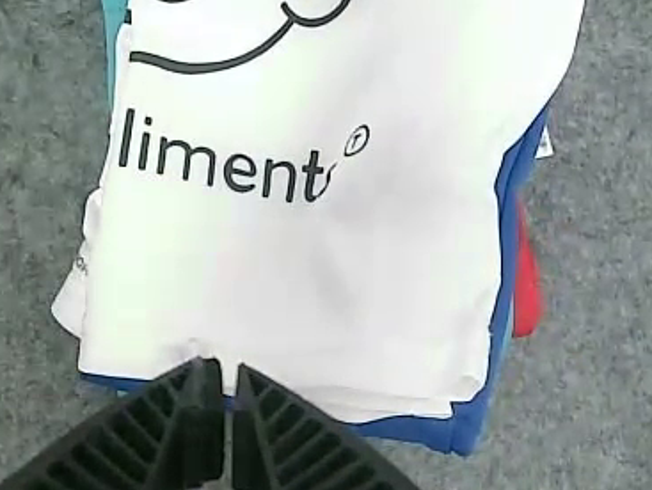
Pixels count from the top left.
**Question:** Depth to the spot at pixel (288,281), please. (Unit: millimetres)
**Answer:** 251 millimeters

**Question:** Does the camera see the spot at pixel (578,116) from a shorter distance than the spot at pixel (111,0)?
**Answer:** no

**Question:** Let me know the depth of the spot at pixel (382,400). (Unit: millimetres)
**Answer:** 250 millimeters

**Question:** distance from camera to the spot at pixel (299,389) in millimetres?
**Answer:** 248 millimeters

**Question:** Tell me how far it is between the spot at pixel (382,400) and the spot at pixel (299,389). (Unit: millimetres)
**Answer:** 26 millimeters

